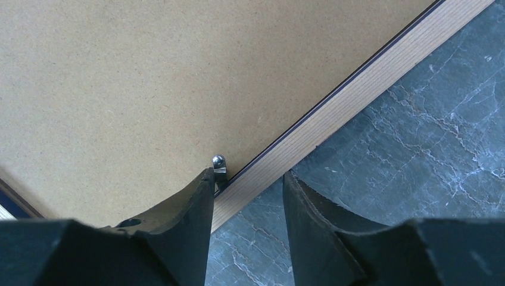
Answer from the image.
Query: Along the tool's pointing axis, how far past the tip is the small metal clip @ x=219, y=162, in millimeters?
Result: about 6 mm
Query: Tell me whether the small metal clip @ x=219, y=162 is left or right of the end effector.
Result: left
